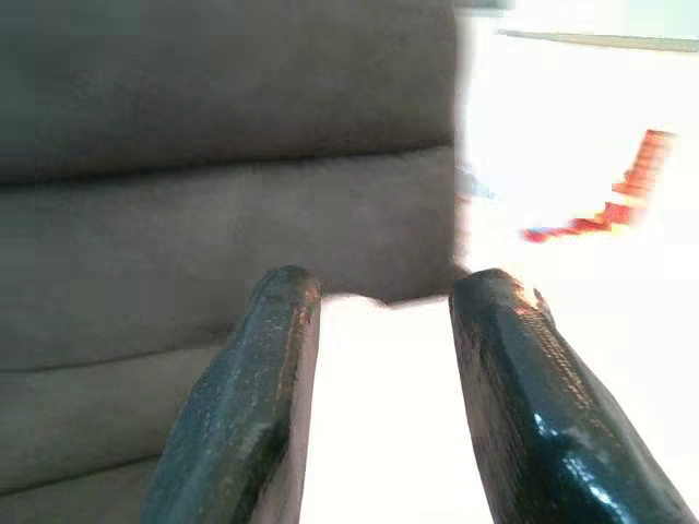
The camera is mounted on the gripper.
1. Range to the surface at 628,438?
about 56 millimeters
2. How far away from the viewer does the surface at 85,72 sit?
about 395 millimeters
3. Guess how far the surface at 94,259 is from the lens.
about 448 millimeters
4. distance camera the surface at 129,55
about 401 millimeters
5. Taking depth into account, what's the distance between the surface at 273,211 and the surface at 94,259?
about 188 millimeters
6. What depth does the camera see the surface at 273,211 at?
about 494 millimeters
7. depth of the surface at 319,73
about 460 millimeters
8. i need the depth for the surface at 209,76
about 428 millimeters
